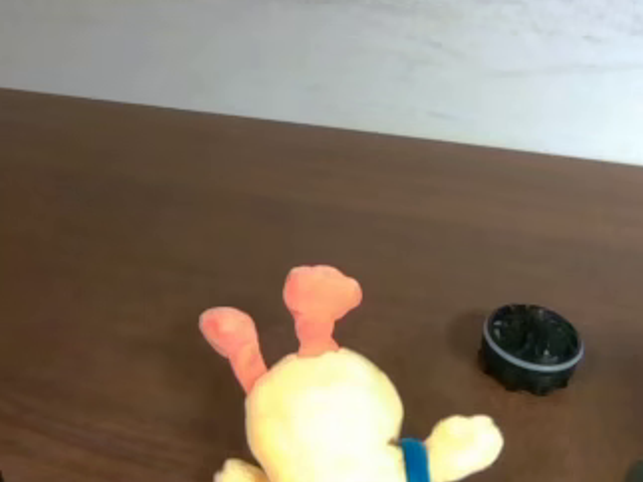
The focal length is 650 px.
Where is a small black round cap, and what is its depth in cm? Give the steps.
Position in the image: (534, 347)
Opposite edges: (482, 343), (581, 355)
Size in pixels = sqrt((581 - 482)^2 + (355 - 343)^2) = 100 px
Actual size ≈ 5.2 cm
Depth = focal length * actual size / size in pixels = 650 * 5.2 / 100 = 33.8 cm
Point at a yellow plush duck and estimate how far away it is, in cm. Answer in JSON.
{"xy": [345, 457], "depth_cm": 24.5}
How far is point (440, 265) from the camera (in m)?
0.444
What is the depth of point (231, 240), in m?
0.462
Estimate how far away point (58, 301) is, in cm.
39.8
